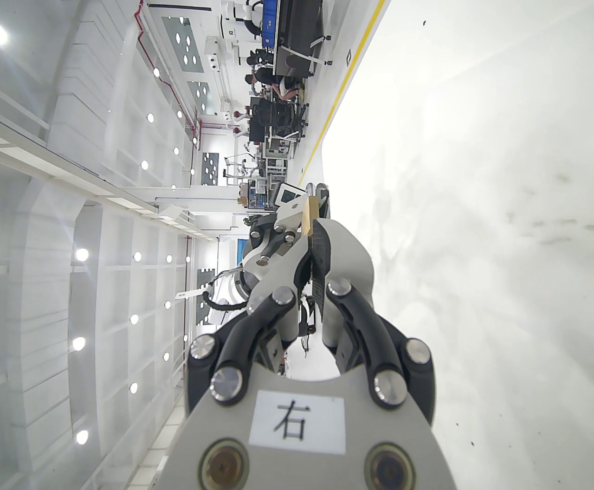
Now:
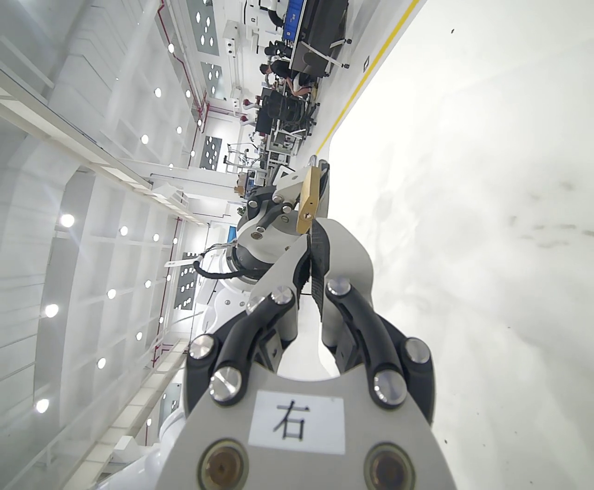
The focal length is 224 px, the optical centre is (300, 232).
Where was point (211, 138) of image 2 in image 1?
[208, 154]
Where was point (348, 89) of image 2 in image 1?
[335, 85]
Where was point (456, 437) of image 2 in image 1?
[482, 439]
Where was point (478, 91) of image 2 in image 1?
[457, 84]
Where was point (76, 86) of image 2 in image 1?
[71, 124]
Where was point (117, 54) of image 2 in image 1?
[105, 88]
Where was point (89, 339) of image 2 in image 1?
[119, 366]
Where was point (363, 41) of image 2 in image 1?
[342, 36]
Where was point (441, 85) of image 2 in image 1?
[420, 81]
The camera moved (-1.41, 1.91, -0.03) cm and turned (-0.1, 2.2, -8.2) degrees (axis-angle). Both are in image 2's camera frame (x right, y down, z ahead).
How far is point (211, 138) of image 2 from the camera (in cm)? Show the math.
In image 1: (208, 154)
Lens distortion: small
Corrected for the turn = (208, 154) rotated by (0.1, -2.2, 8.2) degrees = (210, 139)
Shift in x = 210 - 211 = -1 px, too small to triangulate
Estimated depth ≈ 620.1 cm
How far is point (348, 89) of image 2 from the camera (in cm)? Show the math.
In image 1: (335, 85)
Lens distortion: small
Corrected for the turn = (335, 85) rotated by (0.1, -2.2, 8.2) degrees = (347, 91)
Shift in y = 91 - 89 = 2 px, too small to triangulate
Estimated depth ≈ 272.4 cm
